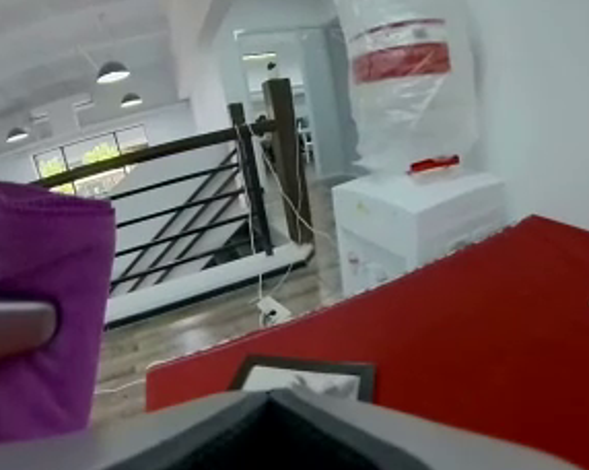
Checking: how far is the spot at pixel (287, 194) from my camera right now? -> Around 2.15 m
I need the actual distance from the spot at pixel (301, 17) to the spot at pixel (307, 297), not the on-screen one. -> Around 3.78 m
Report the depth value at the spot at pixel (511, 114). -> Around 0.59 m
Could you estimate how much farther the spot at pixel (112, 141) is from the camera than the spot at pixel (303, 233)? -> Around 2.28 m
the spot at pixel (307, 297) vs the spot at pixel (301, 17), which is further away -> The spot at pixel (301, 17)
